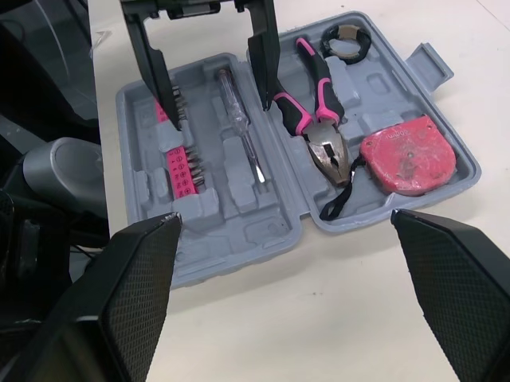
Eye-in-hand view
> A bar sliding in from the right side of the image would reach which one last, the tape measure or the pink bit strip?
the pink bit strip
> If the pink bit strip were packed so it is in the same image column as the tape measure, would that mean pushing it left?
no
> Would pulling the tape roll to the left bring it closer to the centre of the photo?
yes
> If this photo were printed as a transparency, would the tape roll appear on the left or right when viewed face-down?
left
